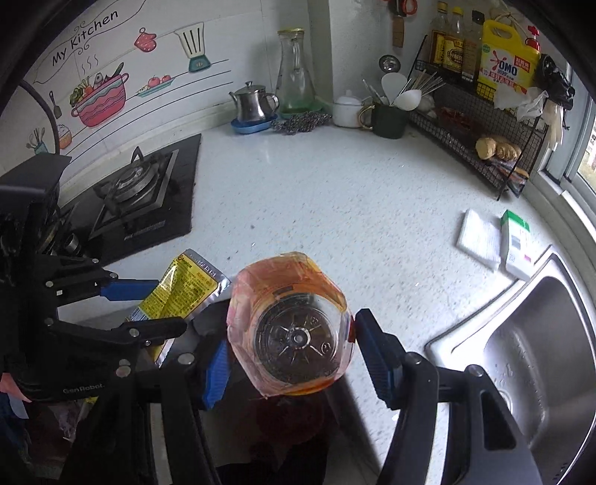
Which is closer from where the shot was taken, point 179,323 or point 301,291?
point 301,291

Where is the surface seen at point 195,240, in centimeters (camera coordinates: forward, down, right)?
(30.2, -2.2, -15.2)

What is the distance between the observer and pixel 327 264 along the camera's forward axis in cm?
26.4

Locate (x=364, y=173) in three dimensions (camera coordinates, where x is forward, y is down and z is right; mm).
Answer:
(366, -145, 114)

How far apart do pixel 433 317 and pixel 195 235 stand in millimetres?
331

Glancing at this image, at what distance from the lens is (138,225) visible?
32.9 cm

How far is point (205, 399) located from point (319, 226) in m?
0.261

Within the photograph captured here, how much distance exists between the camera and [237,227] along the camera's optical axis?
311mm

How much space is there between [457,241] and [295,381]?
0.291 m

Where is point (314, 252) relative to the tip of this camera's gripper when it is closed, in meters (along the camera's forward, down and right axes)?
(0.147, -0.042, 0.016)

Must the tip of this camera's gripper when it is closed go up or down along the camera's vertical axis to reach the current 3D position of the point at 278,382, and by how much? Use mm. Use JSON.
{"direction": "down", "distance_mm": 28}

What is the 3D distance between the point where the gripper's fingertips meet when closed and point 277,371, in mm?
36

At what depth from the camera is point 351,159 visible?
1.304 ft

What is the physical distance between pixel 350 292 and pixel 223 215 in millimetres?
218

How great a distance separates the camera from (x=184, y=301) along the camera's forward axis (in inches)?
6.35

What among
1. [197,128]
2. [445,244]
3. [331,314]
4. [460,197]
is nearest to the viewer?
[331,314]

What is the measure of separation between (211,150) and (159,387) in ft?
1.746

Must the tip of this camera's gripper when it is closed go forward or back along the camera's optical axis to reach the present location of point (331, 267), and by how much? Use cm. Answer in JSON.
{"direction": "forward", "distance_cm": 13.2}

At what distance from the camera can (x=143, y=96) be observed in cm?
41.2

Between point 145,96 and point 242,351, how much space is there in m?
0.732

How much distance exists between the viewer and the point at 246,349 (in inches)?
4.21

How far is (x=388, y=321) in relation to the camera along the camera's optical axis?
0.214 m

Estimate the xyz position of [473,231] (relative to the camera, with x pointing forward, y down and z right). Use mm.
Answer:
(271, -38, 266)

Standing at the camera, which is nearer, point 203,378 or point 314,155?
point 203,378

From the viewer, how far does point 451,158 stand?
40.9 cm

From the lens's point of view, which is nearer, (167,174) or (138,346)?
(138,346)

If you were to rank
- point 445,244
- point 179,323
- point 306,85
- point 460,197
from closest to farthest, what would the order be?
1. point 179,323
2. point 445,244
3. point 460,197
4. point 306,85
